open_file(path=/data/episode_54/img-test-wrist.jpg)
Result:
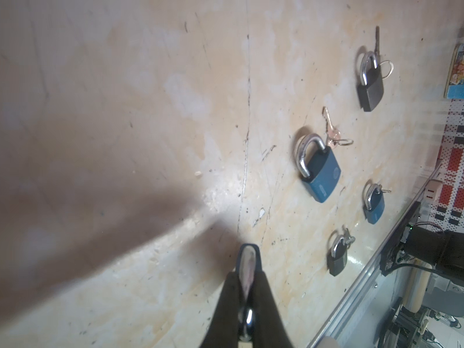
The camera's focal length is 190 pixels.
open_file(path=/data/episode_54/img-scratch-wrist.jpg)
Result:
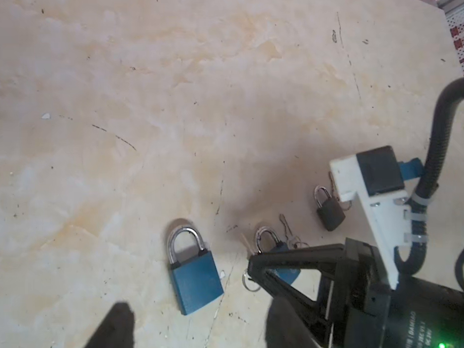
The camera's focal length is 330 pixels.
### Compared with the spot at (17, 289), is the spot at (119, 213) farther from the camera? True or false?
True.

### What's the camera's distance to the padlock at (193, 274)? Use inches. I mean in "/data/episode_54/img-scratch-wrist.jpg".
It's about 13 inches away.

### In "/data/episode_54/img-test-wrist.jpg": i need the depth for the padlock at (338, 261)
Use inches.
It's roughly 9 inches from the lens.

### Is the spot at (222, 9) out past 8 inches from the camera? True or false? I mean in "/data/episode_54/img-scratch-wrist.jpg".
True.

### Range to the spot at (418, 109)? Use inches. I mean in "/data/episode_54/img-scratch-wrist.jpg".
The camera is 24 inches from the spot at (418, 109).

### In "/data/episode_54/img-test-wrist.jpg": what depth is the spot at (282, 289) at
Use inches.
About 8 inches from the camera.

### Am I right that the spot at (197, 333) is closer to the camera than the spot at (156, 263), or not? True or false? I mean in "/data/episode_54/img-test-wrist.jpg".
False.

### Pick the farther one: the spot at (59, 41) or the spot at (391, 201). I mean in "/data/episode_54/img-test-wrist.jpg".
It's the spot at (391, 201).

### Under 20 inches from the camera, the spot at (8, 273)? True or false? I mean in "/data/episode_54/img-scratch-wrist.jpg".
True.

